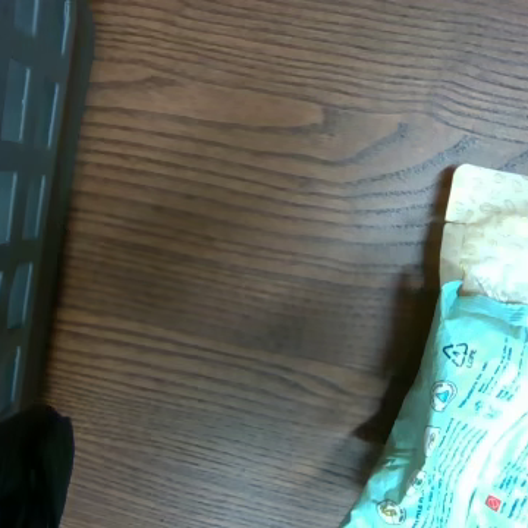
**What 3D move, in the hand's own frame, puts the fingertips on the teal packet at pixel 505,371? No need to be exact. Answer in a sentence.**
Using the gripper's own axes, the move from the fingertips to the teal packet at pixel 505,371 is 8 centimeters to the right, 4 centimeters down and 7 centimeters forward.

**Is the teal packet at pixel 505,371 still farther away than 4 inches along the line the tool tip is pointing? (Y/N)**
N

